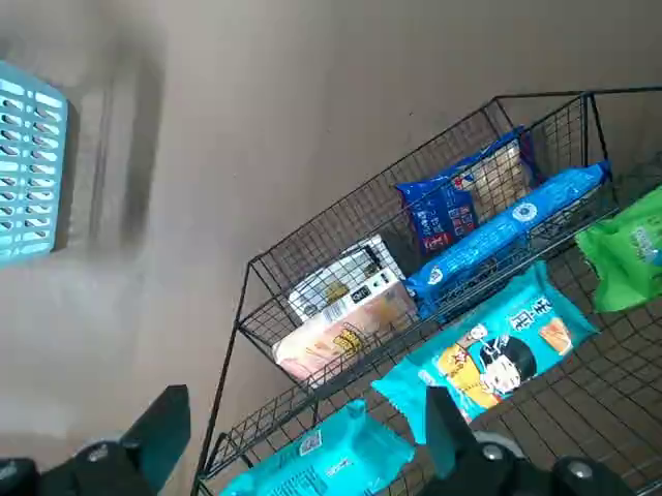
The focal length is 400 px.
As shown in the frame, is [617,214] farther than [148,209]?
No

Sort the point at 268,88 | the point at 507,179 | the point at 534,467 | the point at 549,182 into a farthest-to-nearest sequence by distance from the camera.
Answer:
the point at 268,88
the point at 507,179
the point at 549,182
the point at 534,467

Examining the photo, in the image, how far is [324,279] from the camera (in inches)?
21.66

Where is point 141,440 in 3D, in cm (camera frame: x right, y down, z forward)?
(-5.1, 5.1, 10.6)

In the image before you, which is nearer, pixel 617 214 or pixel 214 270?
pixel 617 214

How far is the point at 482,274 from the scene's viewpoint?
402 millimetres

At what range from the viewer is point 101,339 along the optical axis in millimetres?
643

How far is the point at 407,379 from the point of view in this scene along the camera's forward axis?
0.771 feet

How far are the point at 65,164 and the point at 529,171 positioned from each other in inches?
26.57

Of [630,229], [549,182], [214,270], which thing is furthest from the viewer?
[214,270]

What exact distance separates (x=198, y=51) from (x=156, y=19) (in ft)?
0.246

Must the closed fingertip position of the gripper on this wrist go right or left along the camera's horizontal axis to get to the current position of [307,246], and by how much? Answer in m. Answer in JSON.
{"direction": "left", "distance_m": 0.028}

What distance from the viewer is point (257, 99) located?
0.583 metres

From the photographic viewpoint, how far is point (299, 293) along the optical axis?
1.827 feet

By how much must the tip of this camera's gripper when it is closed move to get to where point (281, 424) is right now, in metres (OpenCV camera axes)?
(-0.021, 0.049, 0.081)

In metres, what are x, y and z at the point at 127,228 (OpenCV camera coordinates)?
(-0.318, -0.033, 0.619)

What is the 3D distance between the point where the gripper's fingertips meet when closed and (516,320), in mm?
130

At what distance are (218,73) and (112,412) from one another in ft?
1.867

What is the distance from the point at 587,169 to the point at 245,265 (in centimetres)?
45.5

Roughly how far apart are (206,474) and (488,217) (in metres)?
0.456

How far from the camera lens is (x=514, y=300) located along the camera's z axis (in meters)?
0.222

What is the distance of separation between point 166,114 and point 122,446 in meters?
0.587

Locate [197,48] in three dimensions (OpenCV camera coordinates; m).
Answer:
(-0.197, -0.294, 0.579)

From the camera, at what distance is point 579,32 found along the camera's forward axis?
547 mm

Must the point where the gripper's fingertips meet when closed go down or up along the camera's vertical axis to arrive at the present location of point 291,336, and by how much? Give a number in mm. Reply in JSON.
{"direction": "down", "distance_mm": 37}

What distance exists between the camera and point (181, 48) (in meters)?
0.580

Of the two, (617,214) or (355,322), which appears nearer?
(617,214)
